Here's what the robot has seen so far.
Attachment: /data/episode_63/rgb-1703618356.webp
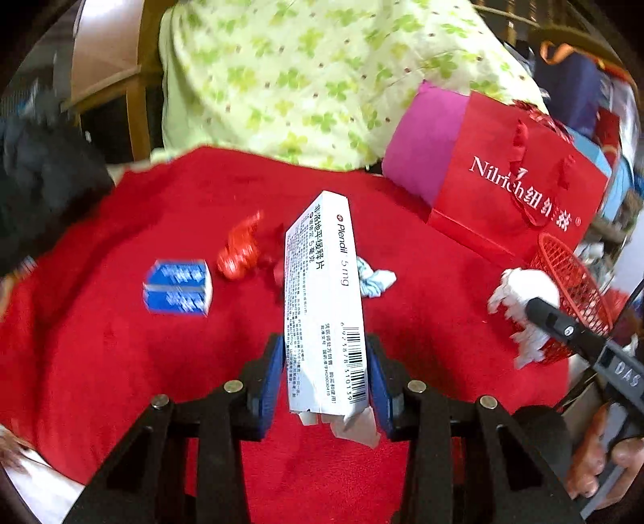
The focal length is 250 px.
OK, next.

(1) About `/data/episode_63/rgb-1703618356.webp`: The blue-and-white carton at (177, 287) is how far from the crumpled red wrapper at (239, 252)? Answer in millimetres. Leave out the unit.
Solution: 105
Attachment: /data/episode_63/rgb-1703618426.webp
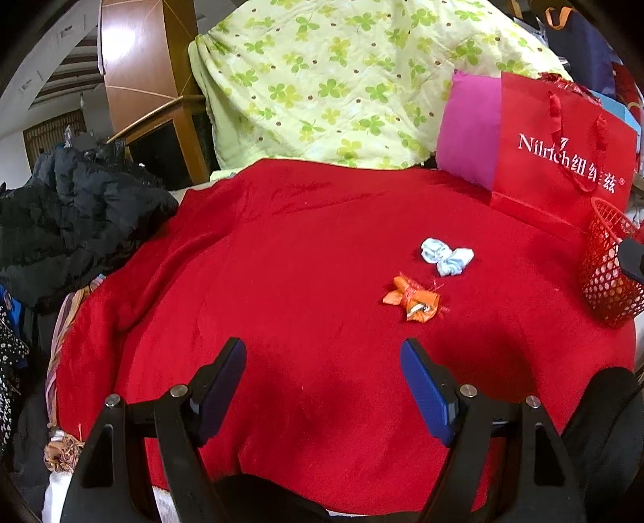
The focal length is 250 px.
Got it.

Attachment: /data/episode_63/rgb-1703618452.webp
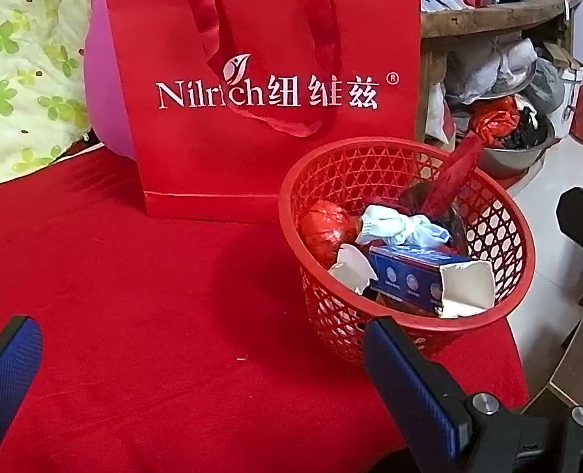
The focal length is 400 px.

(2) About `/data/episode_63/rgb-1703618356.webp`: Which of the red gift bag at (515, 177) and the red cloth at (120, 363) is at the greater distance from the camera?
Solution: red gift bag
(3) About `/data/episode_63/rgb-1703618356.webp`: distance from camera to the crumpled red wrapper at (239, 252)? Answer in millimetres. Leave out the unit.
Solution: 347
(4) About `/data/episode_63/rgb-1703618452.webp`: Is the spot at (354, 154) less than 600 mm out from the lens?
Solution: Yes.
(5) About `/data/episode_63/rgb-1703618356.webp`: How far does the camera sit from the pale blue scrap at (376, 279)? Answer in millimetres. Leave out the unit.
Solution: 320
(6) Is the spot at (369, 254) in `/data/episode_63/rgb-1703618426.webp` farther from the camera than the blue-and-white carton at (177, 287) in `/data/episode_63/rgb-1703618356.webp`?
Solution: Yes.
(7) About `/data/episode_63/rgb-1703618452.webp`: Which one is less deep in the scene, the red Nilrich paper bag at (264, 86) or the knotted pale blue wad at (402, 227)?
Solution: knotted pale blue wad
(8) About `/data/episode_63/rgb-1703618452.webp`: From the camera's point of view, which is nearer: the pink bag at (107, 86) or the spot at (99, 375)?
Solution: spot at (99, 375)
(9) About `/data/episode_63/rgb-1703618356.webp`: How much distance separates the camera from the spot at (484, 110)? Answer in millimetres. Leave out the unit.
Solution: 296
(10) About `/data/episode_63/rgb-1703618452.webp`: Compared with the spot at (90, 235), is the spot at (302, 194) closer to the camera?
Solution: Yes.
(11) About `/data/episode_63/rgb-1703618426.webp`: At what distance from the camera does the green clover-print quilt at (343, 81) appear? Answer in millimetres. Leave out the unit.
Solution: 781
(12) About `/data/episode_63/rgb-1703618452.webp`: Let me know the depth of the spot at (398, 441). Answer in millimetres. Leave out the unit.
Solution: 313
